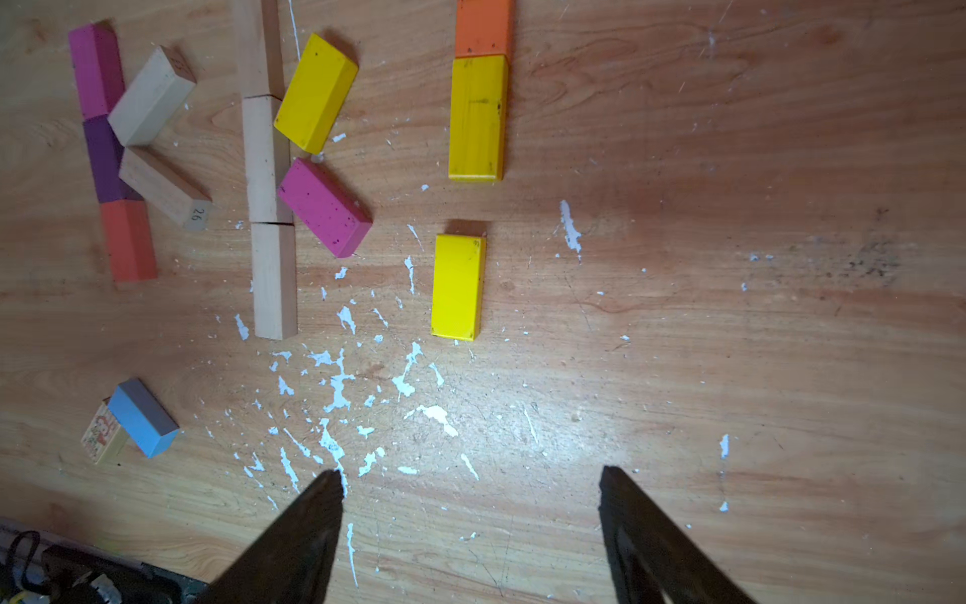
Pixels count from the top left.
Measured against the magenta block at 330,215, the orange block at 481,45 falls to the right in the image.
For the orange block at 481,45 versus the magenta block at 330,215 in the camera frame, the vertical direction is up.
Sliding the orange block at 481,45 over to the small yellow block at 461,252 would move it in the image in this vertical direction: down.
